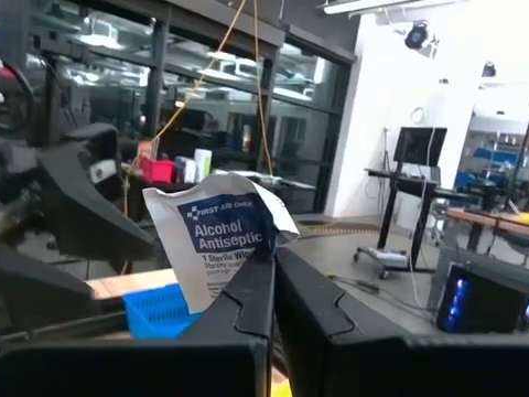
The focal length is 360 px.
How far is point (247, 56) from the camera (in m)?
3.92
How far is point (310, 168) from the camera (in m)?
5.01
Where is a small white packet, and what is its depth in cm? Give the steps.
Position in the image: (219, 220)
Opposite edges: (167, 252), (284, 204)
Apparent size = sqrt((284 - 167)^2 + (252 - 204)^2) = 126 px
Real size ≈ 4.0 cm
Distance = focal length * real size / apparent size = 360 * 4.0 / 126 = 11.4 cm
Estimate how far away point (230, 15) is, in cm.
350.8
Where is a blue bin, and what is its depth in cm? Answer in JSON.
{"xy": [159, 314], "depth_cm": 56.4}
